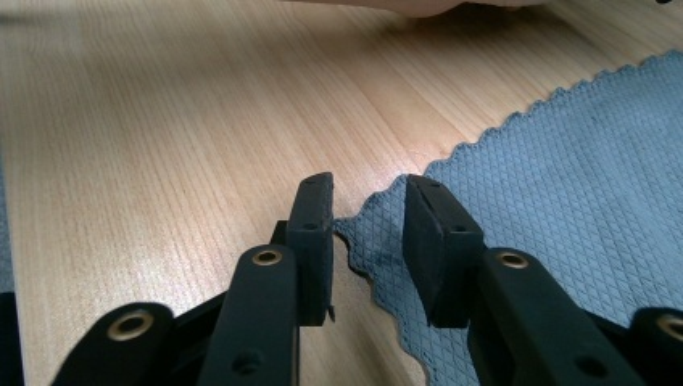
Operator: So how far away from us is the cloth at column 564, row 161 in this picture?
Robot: Close to 13.0 centimeters.
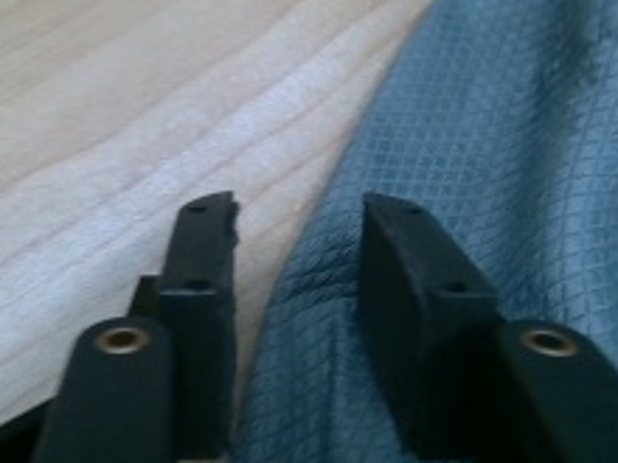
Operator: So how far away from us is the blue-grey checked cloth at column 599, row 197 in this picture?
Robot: Close to 10.6 centimeters.
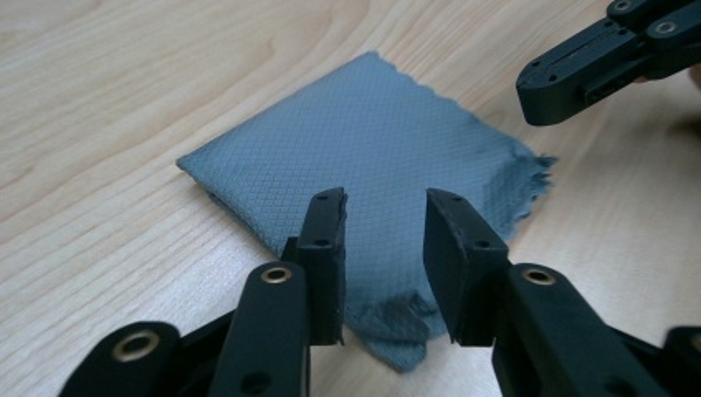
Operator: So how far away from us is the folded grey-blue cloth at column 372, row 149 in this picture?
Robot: Close to 17.1 centimeters.
